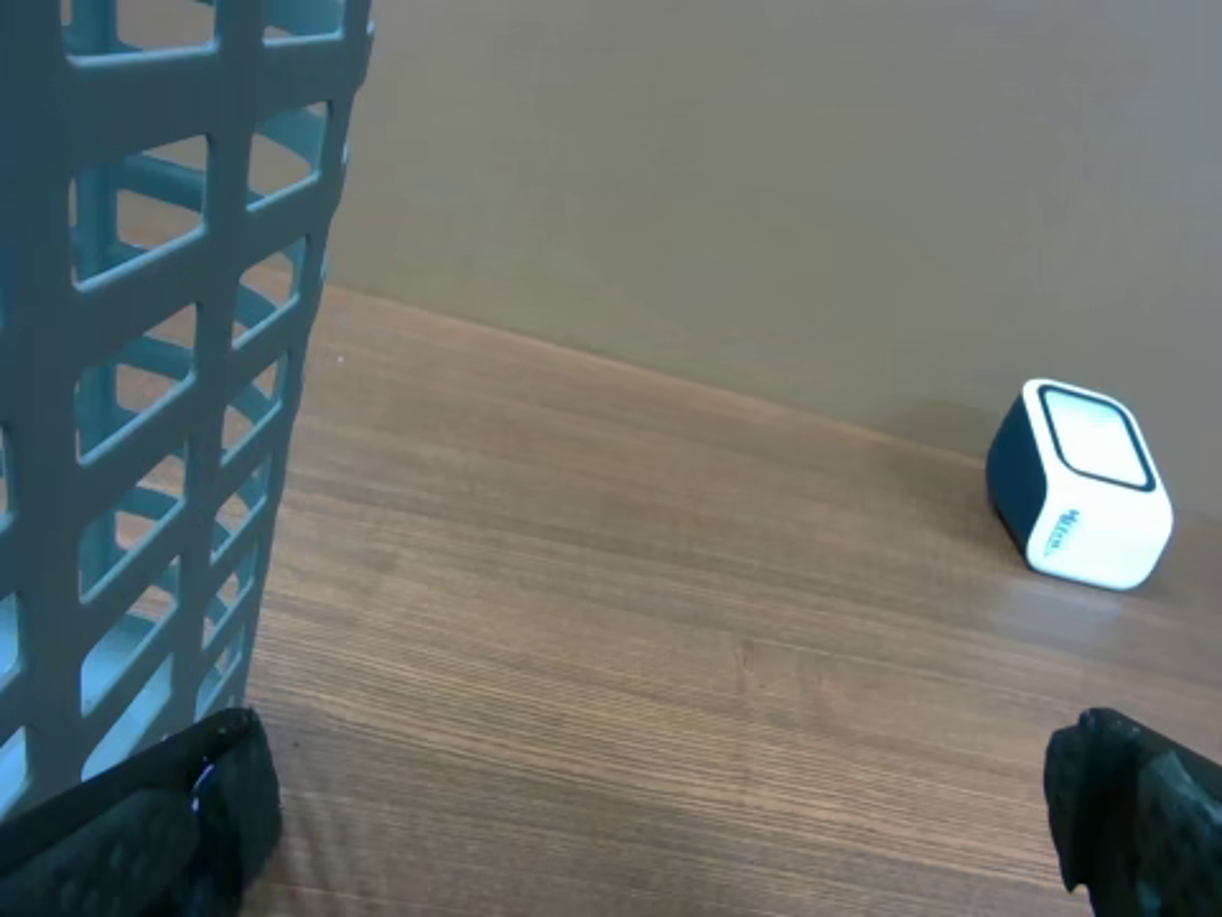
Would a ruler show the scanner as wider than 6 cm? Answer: yes
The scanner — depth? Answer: Maybe 50.4 cm.
